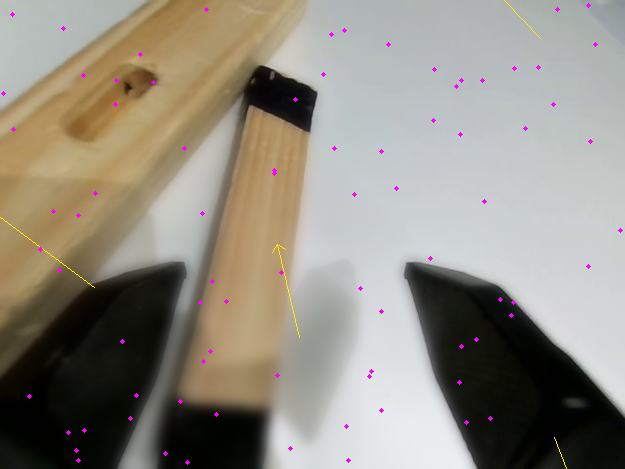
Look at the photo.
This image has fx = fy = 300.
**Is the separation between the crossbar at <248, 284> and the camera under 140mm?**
yep

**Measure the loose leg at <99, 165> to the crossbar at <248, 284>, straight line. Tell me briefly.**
It comes to 57mm.

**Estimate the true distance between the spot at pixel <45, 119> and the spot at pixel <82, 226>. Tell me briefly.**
About 38mm.

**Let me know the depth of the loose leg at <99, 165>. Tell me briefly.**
About 89mm from the camera.

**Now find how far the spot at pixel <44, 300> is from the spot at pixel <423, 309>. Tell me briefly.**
My estimate is 105mm.

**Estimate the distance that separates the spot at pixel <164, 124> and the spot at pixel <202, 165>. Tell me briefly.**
approx 26mm

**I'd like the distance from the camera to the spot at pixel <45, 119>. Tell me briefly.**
It's roughly 89mm from the lens.

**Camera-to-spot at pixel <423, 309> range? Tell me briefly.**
The depth is 89mm.

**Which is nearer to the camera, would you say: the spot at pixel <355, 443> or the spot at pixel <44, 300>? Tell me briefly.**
Should be the spot at pixel <44, 300>.

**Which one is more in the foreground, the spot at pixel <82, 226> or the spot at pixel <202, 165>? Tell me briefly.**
Pretty sure it's the spot at pixel <82, 226>.

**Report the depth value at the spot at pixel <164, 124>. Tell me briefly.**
It's about 101mm away.

